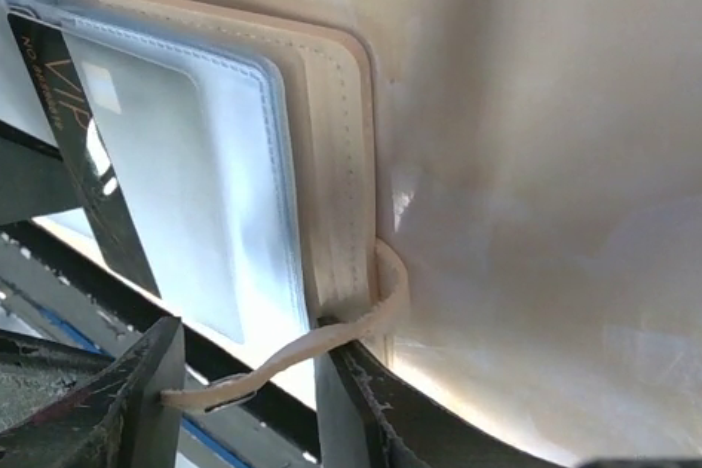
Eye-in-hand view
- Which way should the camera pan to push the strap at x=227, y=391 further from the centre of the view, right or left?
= right
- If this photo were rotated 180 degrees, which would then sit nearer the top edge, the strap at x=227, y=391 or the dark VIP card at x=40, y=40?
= the strap
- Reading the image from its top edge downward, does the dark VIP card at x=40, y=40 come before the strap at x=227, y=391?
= yes
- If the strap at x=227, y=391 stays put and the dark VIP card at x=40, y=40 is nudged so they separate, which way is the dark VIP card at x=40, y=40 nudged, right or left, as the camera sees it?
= left
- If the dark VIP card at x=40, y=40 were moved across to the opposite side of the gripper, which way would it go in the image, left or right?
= right
